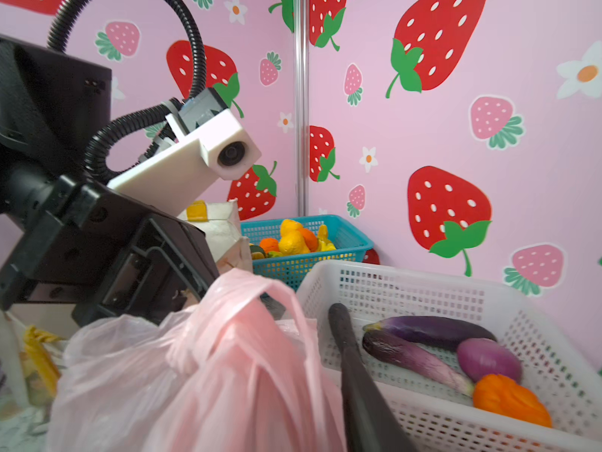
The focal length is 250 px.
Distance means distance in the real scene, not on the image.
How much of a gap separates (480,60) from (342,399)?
556 mm

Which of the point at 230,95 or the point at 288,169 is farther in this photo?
the point at 288,169

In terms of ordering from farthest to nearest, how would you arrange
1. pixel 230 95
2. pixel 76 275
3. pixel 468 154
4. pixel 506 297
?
pixel 230 95
pixel 468 154
pixel 506 297
pixel 76 275

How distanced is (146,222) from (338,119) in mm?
692

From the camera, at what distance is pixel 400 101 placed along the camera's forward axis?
0.56 m

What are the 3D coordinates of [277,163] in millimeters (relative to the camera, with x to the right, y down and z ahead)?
(-81, -198, 853)

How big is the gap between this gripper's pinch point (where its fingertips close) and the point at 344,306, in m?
0.42

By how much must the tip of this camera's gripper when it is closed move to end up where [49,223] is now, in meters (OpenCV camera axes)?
(-0.115, -0.049, 0.021)

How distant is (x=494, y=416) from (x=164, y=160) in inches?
13.20

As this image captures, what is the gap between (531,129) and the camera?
391mm

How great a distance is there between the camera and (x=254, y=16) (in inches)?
27.59

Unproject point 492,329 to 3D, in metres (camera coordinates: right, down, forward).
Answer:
(0.321, 0.163, 0.429)

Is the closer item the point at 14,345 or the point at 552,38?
the point at 14,345

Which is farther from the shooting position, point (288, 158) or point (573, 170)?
point (288, 158)

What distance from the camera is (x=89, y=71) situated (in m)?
0.16

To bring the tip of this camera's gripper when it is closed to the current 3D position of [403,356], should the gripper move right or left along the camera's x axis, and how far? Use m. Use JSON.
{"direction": "right", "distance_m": 0.156}

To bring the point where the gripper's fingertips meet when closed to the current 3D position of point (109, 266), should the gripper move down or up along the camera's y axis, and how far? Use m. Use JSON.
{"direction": "up", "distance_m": 0.028}

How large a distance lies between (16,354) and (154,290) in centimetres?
27.6

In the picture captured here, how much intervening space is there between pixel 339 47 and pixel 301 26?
172mm

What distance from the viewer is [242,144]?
0.16 metres

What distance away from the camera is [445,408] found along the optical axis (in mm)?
241

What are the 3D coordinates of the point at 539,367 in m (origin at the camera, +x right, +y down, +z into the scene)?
(0.308, 0.170, 0.331)

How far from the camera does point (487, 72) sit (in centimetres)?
42.6

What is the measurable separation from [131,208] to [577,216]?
0.54 meters

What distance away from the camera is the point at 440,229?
541mm

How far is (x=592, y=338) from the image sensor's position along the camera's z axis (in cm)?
37.4

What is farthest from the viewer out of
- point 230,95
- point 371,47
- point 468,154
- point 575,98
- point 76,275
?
point 230,95
